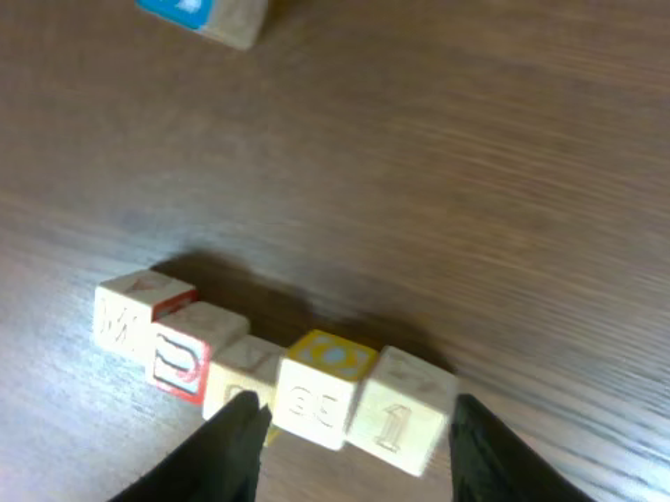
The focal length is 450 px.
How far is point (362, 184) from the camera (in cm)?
17.9
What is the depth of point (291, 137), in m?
0.185
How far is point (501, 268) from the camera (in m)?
0.167
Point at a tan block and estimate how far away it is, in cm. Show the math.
Location: (405, 406)
Opposite edges: (379, 457), (427, 363)
Size in pixels = √((427 − 379)² + (457 − 363)²) = 106 px
Actual size ≈ 3.9 cm
Depth = focal length × actual size ÷ size in pixels = 450 × 3.9 ÷ 106 = 16.6 cm
